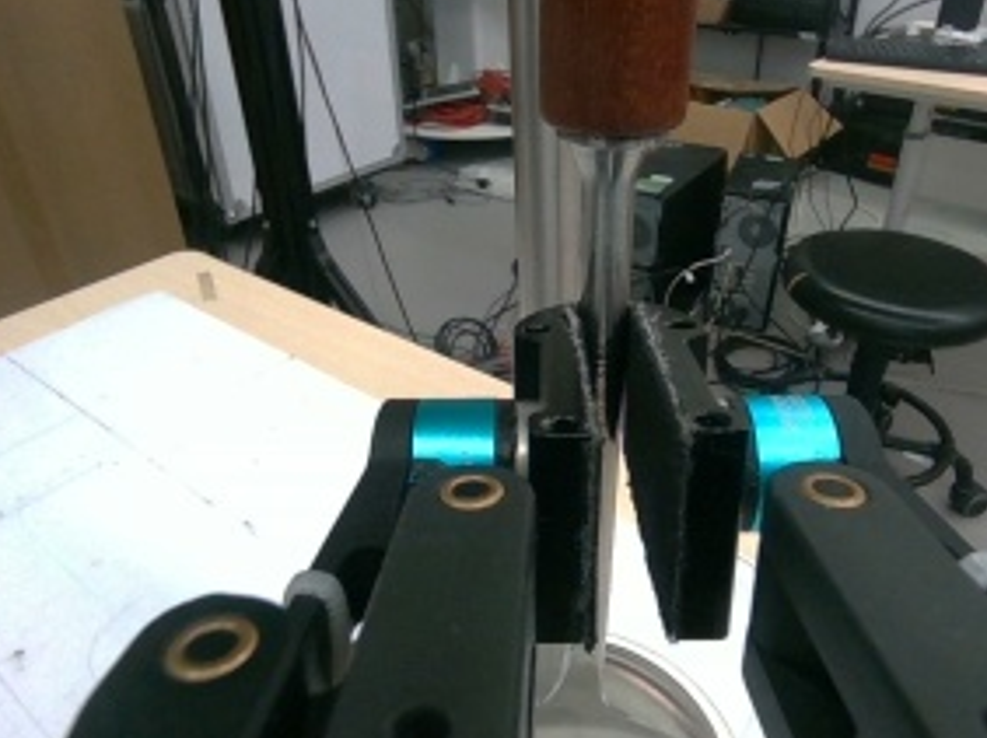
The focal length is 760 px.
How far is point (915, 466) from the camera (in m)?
1.375
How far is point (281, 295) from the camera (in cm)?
70.8
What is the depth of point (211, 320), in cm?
63.9
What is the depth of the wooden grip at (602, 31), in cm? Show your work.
Physical span: about 2.0 cm
Endpoints: (540, 31), (691, 31)
Span in pixels = 691 - 540 = 151 px
Distance = focal length * physical span / span in pixels = 760 * 2.0 / 151 = 10.1 cm
